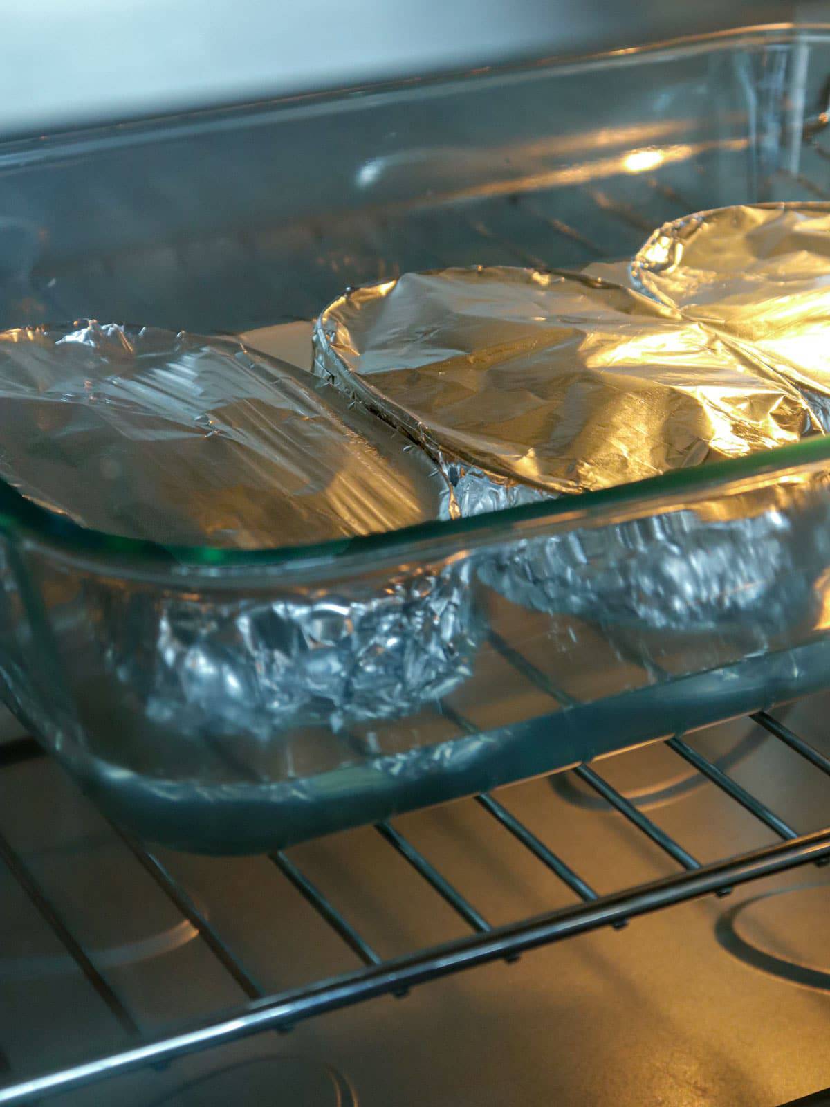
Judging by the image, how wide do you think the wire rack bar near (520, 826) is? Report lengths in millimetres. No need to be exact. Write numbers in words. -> three millimetres
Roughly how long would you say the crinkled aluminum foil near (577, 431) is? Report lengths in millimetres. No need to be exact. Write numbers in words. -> one hundred eleven millimetres
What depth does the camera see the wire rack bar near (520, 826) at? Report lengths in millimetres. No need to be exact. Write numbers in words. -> three hundred seventy-nine millimetres
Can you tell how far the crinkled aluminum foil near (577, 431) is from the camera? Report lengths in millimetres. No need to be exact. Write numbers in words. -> three hundred seventy-eight millimetres
